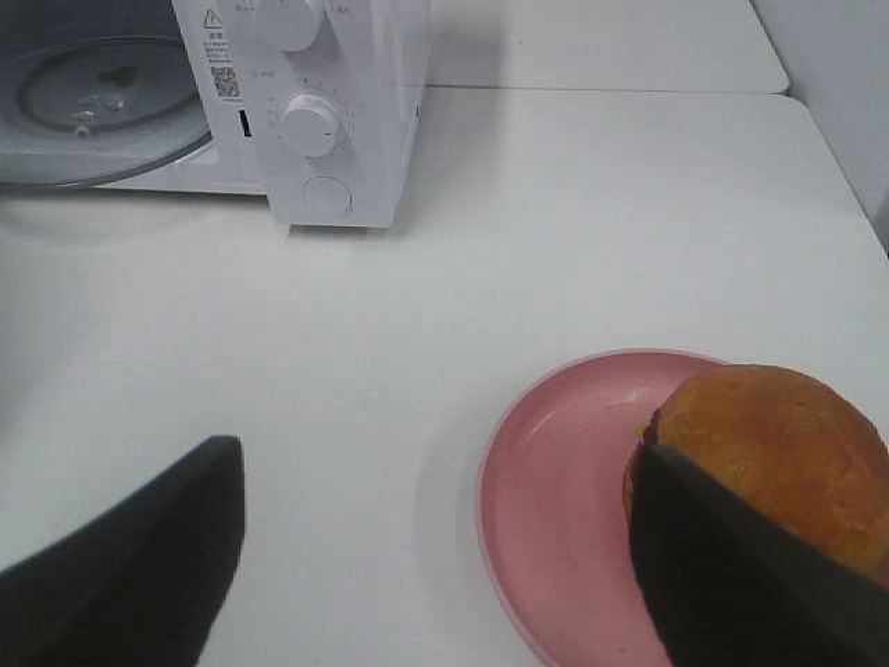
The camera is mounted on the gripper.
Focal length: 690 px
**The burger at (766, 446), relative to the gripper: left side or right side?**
right

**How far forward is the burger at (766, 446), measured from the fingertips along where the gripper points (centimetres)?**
about 12.1cm

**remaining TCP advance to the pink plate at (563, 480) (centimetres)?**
about 21.6cm

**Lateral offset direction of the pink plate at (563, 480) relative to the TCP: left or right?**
right

